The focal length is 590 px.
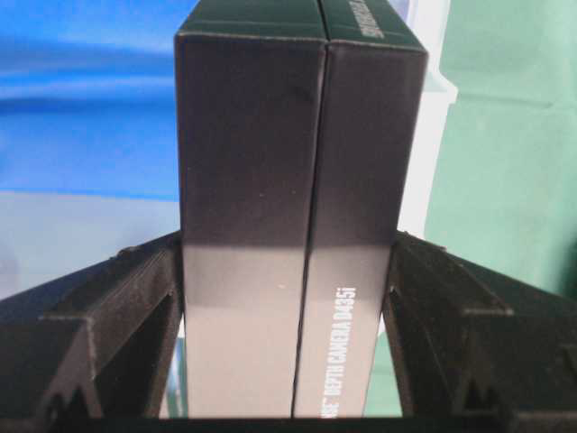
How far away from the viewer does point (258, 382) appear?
5.79 inches

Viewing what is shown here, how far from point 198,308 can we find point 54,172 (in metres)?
0.291

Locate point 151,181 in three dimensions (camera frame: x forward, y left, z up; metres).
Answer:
(0.389, 0.089, 0.028)

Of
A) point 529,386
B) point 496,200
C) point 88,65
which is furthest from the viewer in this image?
point 496,200

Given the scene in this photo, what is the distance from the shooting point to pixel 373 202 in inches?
4.75

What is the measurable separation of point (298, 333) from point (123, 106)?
265 millimetres

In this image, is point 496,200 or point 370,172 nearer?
point 370,172

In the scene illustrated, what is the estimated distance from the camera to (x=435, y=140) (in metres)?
0.260

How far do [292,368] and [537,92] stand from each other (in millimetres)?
352

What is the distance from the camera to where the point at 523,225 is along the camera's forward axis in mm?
458

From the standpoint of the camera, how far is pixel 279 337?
14.0 cm

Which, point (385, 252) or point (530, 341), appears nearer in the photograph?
point (530, 341)

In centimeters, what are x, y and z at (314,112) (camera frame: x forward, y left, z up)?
(10.8, -0.5, 2.1)

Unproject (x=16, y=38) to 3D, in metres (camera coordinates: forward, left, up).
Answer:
(0.343, 0.157, 0.109)

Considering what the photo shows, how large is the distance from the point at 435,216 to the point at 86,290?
38.3 centimetres

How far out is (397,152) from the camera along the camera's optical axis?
0.114 metres

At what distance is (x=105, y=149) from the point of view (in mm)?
377

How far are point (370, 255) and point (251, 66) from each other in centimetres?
5.0

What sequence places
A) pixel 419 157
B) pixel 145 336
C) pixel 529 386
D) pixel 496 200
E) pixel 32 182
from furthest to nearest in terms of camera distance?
1. pixel 496 200
2. pixel 32 182
3. pixel 419 157
4. pixel 145 336
5. pixel 529 386

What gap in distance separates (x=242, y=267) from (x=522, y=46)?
0.356m

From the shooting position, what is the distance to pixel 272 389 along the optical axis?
149 mm

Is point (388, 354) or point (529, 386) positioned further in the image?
point (388, 354)

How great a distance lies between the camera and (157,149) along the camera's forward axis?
0.377 m
